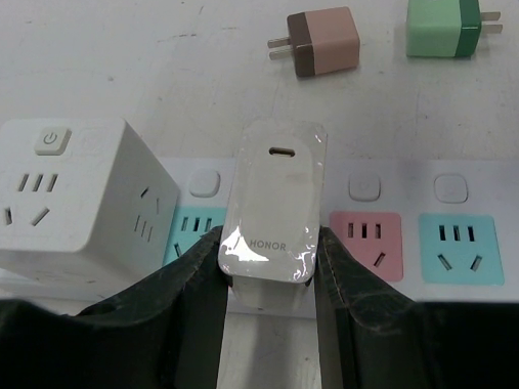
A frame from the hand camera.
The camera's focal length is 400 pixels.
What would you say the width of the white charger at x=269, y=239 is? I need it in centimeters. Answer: 2.8 centimeters
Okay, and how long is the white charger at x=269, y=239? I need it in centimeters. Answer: 6.6 centimeters
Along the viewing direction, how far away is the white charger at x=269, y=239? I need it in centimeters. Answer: 11.8 centimeters
